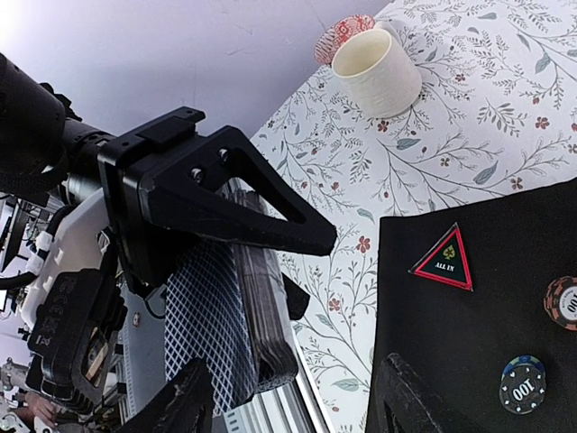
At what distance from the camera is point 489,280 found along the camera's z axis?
0.236 m

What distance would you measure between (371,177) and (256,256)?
28.7 centimetres

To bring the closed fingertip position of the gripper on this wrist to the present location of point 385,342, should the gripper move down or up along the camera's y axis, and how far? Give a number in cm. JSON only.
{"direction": "down", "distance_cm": 7.3}

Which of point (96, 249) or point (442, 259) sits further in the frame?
point (442, 259)

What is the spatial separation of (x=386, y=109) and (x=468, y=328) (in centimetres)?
27.8

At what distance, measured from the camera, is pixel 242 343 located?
9.8cm

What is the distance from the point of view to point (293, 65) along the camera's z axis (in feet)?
1.930

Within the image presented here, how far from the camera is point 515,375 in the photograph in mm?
172

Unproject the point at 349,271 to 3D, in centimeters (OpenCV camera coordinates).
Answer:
(6.8, 6.5, 34.6)

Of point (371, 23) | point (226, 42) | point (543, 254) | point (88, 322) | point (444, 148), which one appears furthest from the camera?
point (226, 42)

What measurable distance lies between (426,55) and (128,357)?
89.6 cm

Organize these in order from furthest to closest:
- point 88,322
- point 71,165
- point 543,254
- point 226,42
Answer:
point 226,42 > point 543,254 > point 71,165 > point 88,322

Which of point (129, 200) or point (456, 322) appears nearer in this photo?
point (129, 200)

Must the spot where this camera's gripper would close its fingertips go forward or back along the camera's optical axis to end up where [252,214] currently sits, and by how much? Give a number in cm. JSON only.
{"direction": "forward", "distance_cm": 2.6}

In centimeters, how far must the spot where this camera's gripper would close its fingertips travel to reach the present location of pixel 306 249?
4.9

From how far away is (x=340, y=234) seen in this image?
375 millimetres

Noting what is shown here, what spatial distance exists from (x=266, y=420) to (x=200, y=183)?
34.8 cm

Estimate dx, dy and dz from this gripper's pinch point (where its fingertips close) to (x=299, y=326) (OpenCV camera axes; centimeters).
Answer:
(1.0, 8.5, 27.0)

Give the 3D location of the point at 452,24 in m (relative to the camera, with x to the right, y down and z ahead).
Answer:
(0.247, -0.289, 0.362)

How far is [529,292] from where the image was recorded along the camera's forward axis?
8.11 inches

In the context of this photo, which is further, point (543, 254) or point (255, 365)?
point (543, 254)

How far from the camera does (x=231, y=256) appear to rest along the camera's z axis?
12.8 centimetres

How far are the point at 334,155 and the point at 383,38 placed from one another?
0.585 feet

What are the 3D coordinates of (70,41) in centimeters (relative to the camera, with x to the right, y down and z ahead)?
(-40.4, -31.9, 40.2)

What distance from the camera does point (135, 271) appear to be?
144mm

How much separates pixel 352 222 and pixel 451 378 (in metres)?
0.211

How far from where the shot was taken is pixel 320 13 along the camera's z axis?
52.3 cm
